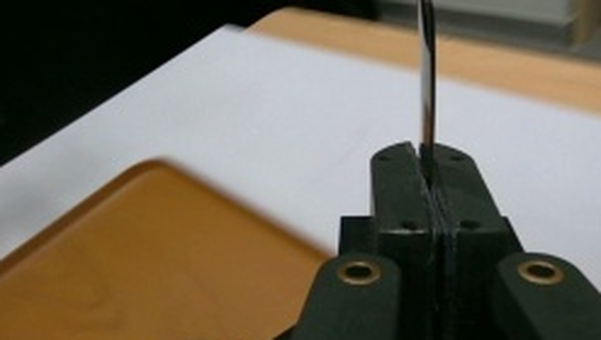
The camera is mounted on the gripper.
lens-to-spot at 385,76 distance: 0.532 m
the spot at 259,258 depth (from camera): 0.395 m
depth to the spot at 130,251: 0.451 m
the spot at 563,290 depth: 0.062 m
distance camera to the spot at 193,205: 0.469 m
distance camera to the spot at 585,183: 0.346 m
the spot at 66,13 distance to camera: 1.169 m
